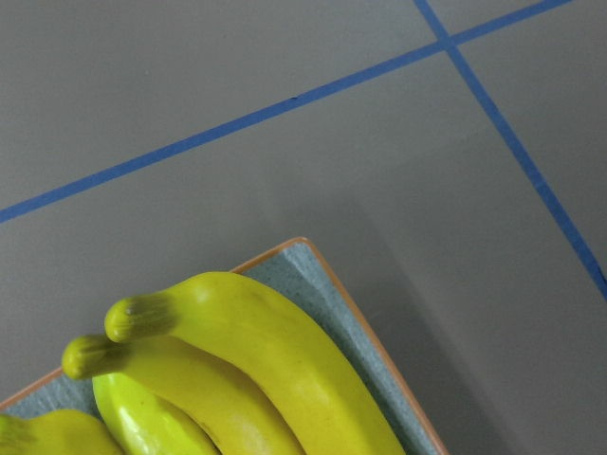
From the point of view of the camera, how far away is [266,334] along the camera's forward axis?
8.18 inches

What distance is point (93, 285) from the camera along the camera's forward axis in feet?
1.02

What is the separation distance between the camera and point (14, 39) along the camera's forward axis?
37.8 cm

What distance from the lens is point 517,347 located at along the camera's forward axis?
0.29 meters

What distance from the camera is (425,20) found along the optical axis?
372 millimetres

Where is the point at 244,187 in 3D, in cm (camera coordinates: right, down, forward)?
(-4.5, -3.2, 33.1)

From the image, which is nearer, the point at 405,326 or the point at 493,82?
the point at 405,326

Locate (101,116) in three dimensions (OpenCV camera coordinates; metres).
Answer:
(-0.162, -0.091, 0.353)

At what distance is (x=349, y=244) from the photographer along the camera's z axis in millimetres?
316

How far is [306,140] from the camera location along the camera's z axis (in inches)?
13.43

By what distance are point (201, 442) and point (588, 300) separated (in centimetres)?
26.5

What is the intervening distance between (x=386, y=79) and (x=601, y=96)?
17.0 centimetres

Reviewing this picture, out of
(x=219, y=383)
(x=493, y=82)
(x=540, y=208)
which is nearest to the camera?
(x=219, y=383)

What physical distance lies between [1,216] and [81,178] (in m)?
0.06

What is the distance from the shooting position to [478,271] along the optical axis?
30.8 cm

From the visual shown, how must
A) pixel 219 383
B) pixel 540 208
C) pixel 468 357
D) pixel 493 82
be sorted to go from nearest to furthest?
pixel 219 383 < pixel 468 357 < pixel 540 208 < pixel 493 82

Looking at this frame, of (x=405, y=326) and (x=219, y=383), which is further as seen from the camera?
(x=405, y=326)

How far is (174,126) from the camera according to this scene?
0.35 metres

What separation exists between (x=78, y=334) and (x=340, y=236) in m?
0.20

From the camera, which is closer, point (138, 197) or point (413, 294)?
point (413, 294)

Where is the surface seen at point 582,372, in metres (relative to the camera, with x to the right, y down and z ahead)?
(0.183, 0.094, 0.287)

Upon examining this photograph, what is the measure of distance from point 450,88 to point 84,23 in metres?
0.32

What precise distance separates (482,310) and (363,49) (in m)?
0.23
